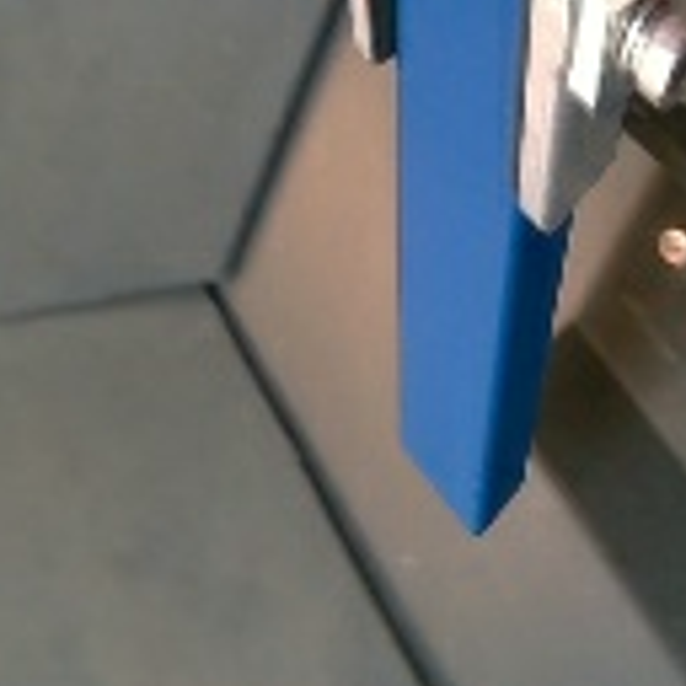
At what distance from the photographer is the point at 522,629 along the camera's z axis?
35.8cm

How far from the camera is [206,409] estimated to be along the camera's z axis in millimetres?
461

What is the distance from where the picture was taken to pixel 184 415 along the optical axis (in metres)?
0.463

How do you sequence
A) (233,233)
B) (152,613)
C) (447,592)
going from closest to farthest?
(447,592), (152,613), (233,233)

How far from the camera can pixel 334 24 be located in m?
0.409

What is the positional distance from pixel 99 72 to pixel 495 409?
31.0cm

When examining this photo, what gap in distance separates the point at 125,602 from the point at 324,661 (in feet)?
0.337

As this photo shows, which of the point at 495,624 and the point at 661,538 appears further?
the point at 495,624

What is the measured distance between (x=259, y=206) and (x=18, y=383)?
157 mm

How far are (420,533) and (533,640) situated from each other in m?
0.066

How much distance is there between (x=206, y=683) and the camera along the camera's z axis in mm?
409

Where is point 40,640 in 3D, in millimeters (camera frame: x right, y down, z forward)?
(-145, 107, 434)

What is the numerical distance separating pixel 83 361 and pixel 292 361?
126mm

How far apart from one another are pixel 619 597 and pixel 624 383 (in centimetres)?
6.6

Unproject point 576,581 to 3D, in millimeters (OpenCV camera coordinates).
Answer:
(95, 73, 337)

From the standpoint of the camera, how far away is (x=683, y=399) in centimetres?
29.2

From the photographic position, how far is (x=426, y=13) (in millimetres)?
140

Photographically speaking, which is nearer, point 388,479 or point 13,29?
point 388,479

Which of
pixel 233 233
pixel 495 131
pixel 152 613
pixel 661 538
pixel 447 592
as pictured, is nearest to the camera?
pixel 495 131

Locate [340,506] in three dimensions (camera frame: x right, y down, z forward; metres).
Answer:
(0.000, 0.061, 0.430)

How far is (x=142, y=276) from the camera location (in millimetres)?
484

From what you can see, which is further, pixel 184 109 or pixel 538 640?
pixel 184 109

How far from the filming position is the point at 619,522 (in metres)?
0.289
